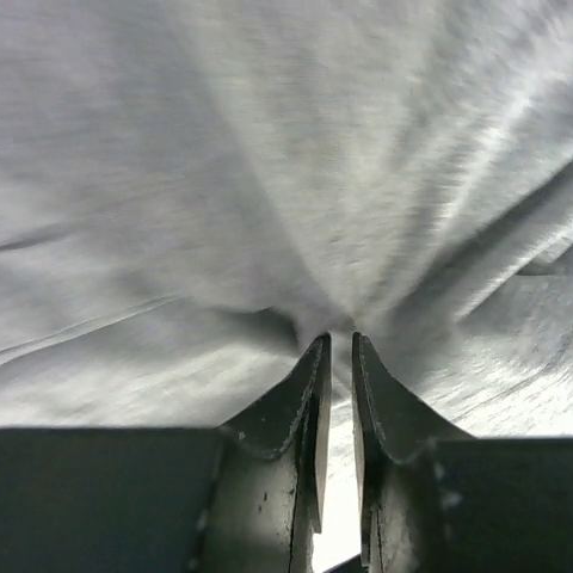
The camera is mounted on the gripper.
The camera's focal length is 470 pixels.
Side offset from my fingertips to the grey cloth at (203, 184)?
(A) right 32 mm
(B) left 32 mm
(B) left 32 mm
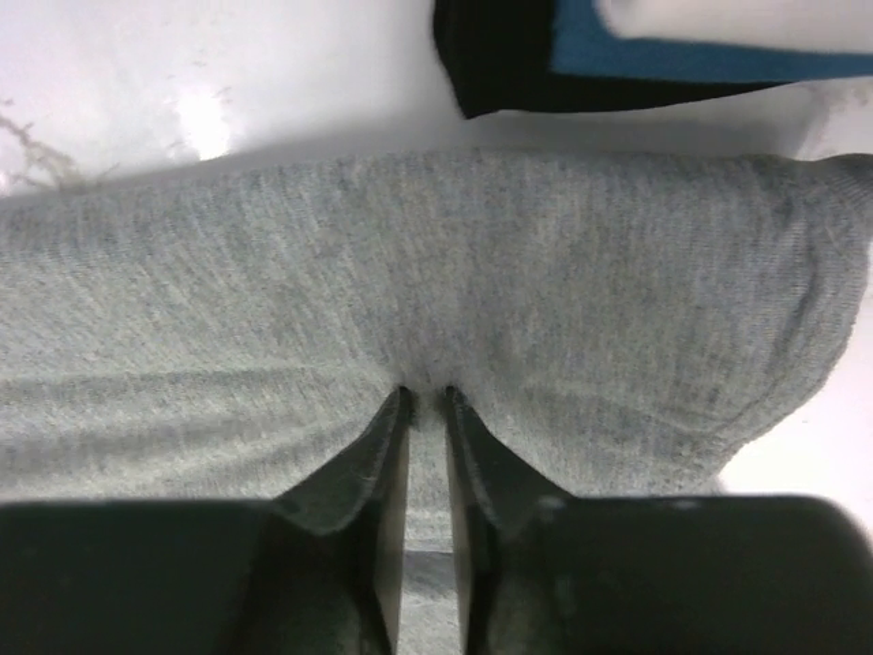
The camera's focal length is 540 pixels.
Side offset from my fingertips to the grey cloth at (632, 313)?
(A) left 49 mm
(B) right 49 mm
(B) right 49 mm
